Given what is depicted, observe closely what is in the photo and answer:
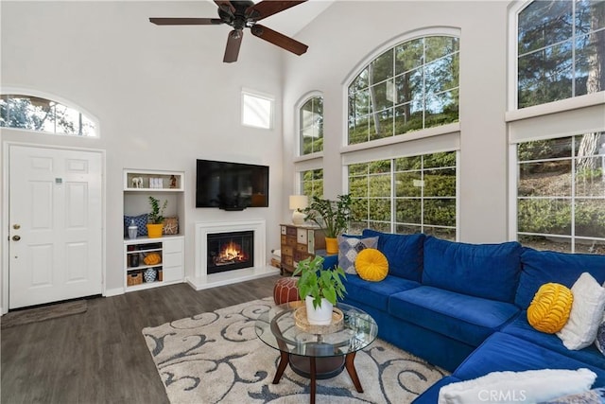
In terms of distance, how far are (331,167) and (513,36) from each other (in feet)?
9.29

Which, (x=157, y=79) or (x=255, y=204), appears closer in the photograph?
(x=157, y=79)

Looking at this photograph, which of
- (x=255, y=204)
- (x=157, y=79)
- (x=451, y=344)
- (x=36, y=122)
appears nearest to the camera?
(x=451, y=344)

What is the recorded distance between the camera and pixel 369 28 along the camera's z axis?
164 inches

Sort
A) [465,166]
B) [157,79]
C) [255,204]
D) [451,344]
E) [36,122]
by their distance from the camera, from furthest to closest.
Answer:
[255,204], [157,79], [36,122], [465,166], [451,344]

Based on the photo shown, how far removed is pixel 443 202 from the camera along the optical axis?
3.40m

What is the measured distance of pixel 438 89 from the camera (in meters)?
3.46

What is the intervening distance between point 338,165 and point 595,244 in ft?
10.4

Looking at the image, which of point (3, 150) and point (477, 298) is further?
point (3, 150)

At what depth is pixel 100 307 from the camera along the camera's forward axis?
3666 millimetres

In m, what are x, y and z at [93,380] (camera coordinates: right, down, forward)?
(-1.64, 1.40, 2.17)

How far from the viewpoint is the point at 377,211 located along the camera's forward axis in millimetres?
4219

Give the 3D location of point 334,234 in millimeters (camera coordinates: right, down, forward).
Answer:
(497, 504, 4336)

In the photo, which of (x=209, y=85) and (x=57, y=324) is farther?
(x=209, y=85)

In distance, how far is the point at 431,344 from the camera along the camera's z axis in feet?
7.59

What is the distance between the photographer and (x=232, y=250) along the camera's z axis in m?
5.40

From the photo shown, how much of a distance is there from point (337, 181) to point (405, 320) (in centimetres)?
267

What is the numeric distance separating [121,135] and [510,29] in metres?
5.13

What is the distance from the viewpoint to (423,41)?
3602mm

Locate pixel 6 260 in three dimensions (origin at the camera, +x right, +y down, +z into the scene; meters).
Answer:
(-3.69, 0.73, 3.45)

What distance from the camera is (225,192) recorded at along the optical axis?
16.4 ft

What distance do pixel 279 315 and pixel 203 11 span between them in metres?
5.36

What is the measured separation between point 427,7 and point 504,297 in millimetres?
3394
